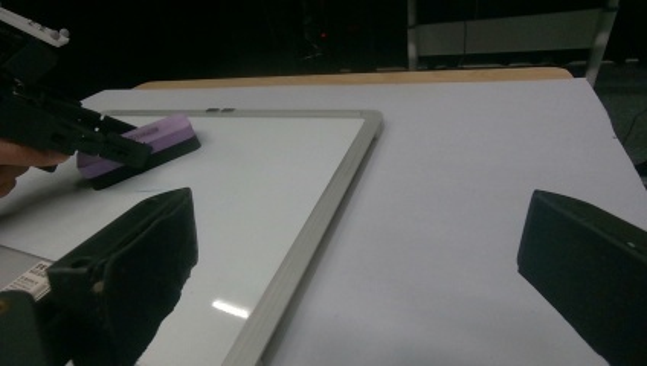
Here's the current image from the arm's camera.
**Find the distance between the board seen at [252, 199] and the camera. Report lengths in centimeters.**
About 26.5 cm from the camera.

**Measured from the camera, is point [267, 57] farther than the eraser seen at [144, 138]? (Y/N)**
Y

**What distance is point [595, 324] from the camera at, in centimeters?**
Approximately 6.9 cm.

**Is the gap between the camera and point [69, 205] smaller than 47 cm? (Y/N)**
Y

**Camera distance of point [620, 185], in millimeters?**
215 mm, roughly.

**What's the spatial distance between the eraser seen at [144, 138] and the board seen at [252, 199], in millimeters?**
roughly 153 mm

